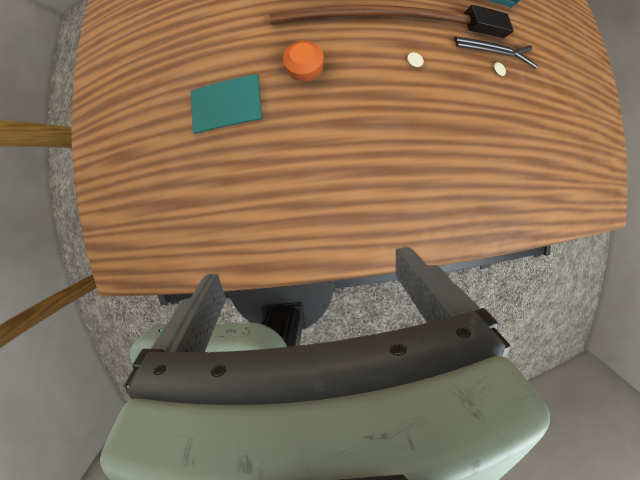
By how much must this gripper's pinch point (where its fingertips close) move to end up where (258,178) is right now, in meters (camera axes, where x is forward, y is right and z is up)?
(0.240, -0.089, 0.118)

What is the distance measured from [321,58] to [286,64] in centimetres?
5.2

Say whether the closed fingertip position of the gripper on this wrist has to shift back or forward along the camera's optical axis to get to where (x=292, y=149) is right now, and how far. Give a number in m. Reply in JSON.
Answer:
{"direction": "forward", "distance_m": 0.230}

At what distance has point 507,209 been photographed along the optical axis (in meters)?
0.408

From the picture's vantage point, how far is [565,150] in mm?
377

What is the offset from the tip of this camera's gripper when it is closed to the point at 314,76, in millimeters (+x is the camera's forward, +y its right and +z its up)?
(194, -1, 273)

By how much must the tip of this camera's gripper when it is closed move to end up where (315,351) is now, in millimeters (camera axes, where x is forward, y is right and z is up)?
(-92, 6, -9)

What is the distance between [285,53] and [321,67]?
5.9 cm

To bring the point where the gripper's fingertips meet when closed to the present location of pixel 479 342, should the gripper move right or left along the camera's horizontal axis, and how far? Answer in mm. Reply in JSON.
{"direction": "right", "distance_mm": 52}

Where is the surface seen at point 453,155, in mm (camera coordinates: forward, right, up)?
(390, 222, 141)

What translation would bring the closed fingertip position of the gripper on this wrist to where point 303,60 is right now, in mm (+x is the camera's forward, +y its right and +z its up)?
(156, -16, 277)

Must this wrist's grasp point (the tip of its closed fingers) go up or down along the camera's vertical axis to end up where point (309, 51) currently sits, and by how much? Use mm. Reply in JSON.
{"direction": "up", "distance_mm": 292}

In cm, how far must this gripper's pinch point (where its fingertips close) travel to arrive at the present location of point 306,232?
26.1

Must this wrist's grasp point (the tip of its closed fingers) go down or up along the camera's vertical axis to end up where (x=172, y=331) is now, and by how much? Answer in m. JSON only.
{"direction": "down", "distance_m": 0.019}

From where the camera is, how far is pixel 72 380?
106.5 centimetres

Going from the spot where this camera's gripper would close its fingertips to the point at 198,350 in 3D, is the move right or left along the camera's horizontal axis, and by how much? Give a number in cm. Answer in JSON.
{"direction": "left", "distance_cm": 5.1}

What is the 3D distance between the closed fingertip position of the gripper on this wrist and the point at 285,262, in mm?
274

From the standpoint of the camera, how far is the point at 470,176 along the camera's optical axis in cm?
39.7

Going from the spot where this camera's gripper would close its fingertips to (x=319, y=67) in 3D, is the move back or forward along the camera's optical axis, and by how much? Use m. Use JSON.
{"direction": "forward", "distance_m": 0.173}

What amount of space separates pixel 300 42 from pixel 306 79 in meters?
0.061
